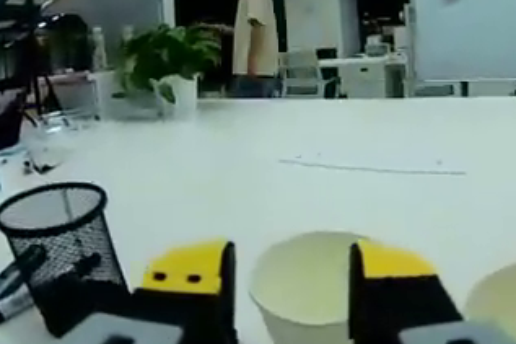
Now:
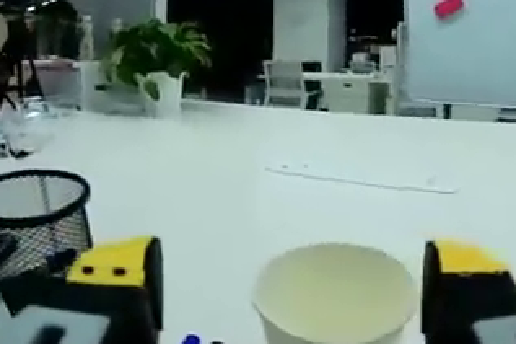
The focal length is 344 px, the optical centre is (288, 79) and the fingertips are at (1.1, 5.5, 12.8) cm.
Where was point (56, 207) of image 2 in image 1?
[78, 216]
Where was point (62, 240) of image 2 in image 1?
[87, 245]
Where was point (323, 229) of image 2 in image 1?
[332, 215]
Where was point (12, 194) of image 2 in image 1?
[38, 208]
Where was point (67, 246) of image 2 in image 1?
[92, 251]
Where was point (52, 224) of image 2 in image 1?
[76, 231]
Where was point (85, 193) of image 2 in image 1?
[103, 200]
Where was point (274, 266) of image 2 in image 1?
[266, 258]
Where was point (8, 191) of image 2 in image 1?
[35, 205]
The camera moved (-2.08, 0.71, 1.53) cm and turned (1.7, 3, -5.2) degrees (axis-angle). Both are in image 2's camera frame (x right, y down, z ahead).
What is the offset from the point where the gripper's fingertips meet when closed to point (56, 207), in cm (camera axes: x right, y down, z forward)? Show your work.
Match in image 1: (78, 216)
Lens distortion: too large to triangulate
Estimated depth ≈ 19.3 cm
Right of the camera ≈ -16.7 cm
Down from the camera ≈ 9.3 cm
From the fingertips = (right, down, depth) - fingertips = (-16.7, 9.3, 19.3) - (1.1, 5.5, 12.8) = (-17.8, 3.8, 6.5) cm
Between the fingers? no
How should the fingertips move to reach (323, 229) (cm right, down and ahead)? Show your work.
Match in image 1: (332, 215)
Lens distortion: significant, but it mostly cancels in the depth
Without the rotation = (332, 215) rotated by (-1.7, -3, 5.2) degrees = (301, 229)
Parallax in x = 301 - 323 = -22 px
Pixels from centre = 301 - 288 = 13 px
Depth = (focal length * move right - pixels from centre * move ahead) / parallax = (344 * (-2.08) - 13 * 1.53) / (-22) = (-715.52 - 19.89) / (-22) = -735.41 / (-22) = 33.4 cm
Right of the camera ≈ 3.6 cm
Down from the camera ≈ 15.7 cm
From the fingertips = (right, down, depth) - fingertips = (3.6, 15.7, 33.4) - (1.1, 5.5, 12.8) = (2.5, 10.2, 20.6) cm
Between the fingers? no
